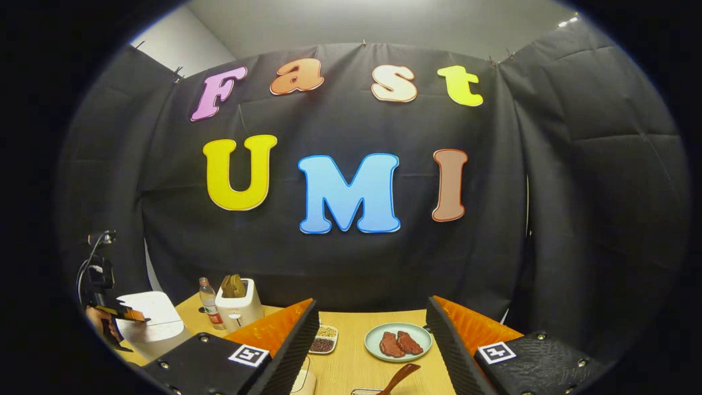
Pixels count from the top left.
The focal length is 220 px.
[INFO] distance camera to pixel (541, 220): 0.573 meters
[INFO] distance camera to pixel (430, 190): 0.740 meters
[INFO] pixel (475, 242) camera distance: 0.740 meters
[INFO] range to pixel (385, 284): 0.737 meters
